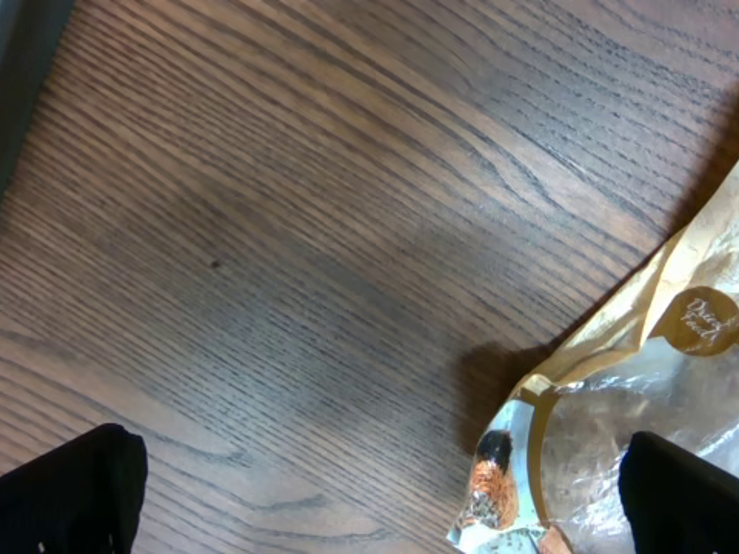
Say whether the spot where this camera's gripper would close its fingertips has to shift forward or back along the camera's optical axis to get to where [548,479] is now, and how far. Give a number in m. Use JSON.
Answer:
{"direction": "forward", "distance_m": 0.069}

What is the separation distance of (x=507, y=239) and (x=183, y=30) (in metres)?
0.14

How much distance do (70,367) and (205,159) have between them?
0.11 meters

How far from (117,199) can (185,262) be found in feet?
0.11

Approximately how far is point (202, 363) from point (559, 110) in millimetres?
166

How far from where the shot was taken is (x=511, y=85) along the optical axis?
171 millimetres

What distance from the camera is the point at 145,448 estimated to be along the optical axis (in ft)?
0.70

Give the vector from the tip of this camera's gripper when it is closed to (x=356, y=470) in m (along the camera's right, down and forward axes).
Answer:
(-0.006, 0.047, 0.114)

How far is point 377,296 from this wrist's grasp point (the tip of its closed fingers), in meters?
0.10

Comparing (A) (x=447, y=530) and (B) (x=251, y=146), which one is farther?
(A) (x=447, y=530)

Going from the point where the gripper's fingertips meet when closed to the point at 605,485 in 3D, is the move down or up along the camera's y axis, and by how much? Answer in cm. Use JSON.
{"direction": "down", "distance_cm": 3.2}

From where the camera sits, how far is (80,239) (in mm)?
195

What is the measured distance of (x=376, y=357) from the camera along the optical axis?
0.20 metres

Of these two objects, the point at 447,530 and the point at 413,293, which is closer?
the point at 413,293

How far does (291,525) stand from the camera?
0.715 feet

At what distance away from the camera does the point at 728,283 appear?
15.8cm

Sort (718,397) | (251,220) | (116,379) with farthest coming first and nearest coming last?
(116,379)
(251,220)
(718,397)

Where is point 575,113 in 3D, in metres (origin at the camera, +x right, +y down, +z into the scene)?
(0.071, -0.057, 0.171)

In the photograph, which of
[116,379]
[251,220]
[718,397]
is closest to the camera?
[718,397]

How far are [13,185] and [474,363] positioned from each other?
0.19 metres

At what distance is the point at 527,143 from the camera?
174 millimetres

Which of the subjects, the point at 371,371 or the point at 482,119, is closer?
the point at 482,119

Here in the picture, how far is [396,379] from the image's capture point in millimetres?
198

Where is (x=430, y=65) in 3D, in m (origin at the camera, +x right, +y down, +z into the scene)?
(0.021, -0.073, 0.171)

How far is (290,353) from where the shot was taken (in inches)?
7.84

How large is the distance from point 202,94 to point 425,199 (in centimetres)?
8.8

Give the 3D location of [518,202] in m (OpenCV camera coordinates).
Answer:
(0.054, -0.027, 0.179)
